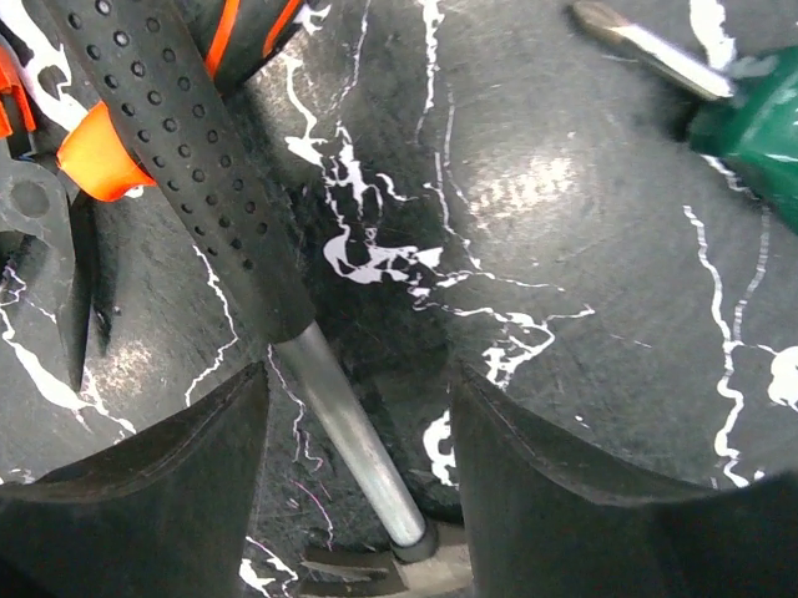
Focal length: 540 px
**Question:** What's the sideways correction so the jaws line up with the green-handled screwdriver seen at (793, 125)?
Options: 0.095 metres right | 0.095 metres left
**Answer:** 0.095 metres right

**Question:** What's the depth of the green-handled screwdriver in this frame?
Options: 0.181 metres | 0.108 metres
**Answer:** 0.108 metres

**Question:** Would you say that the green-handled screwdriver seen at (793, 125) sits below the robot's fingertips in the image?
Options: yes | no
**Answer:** no

